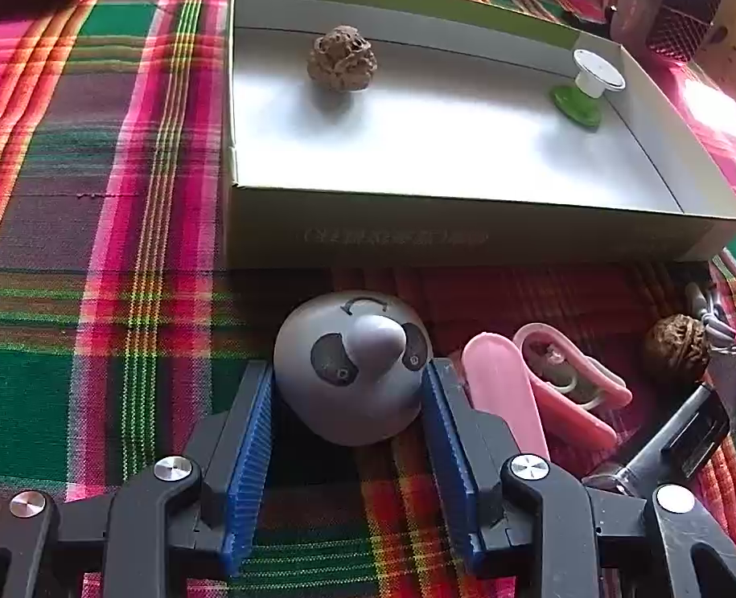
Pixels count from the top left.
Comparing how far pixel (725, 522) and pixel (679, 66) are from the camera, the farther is pixel (679, 66).
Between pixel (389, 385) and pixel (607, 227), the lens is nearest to pixel (389, 385).
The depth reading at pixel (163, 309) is 5.3 in.
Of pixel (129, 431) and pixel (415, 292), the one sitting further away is pixel (415, 292).
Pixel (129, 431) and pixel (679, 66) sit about 20.0 in from each other.
